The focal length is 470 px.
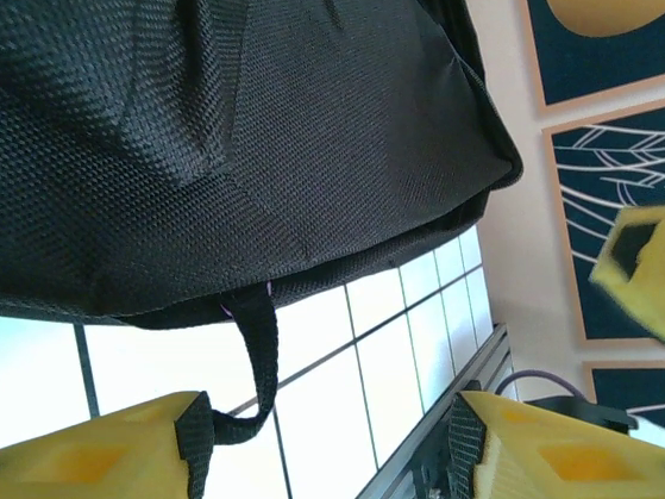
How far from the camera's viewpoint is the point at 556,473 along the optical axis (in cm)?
6.4

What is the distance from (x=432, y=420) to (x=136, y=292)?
413 mm

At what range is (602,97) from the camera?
2.143ft

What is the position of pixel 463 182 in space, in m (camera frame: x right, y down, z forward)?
(0.055, -0.028, 0.199)

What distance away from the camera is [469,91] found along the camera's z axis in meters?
0.250

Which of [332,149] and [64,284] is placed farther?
[332,149]

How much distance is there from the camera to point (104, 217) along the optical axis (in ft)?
0.246

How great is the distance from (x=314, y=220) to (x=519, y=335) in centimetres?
69.9

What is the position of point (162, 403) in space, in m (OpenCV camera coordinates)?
(-0.031, 0.028, 0.084)

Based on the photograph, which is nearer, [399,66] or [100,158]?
[100,158]

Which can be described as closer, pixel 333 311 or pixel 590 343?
pixel 333 311

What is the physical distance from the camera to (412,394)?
422 mm

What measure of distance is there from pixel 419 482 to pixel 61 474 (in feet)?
1.264

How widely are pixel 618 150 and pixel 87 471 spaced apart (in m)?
0.744

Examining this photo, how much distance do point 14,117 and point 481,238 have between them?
0.737m

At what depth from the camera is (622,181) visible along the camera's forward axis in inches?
25.72

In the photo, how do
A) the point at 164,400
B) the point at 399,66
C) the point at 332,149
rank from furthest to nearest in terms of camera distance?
the point at 399,66 > the point at 332,149 > the point at 164,400

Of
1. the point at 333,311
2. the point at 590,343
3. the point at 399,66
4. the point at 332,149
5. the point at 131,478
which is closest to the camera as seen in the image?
the point at 131,478

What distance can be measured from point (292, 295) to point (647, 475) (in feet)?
0.255

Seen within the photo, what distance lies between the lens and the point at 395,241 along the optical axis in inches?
5.88

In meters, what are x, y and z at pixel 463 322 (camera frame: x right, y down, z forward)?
(0.158, 0.088, 0.574)

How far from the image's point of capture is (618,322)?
67.5cm

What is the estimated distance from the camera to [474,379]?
57.2cm
